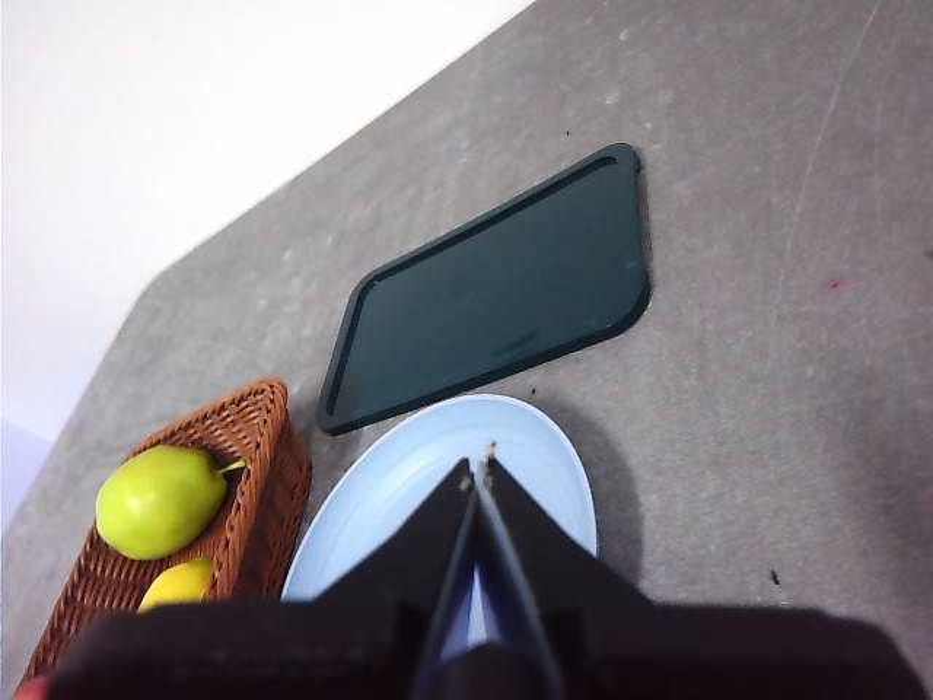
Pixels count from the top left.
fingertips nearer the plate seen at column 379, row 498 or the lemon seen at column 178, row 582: plate
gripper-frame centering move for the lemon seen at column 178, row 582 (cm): left 18.5; down 21.0
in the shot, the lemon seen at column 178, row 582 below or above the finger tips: below
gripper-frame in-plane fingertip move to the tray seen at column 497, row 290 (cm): right 1.3; down 5.1
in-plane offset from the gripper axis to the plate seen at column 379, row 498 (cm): left 5.9; down 15.5
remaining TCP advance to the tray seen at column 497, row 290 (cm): 32.0
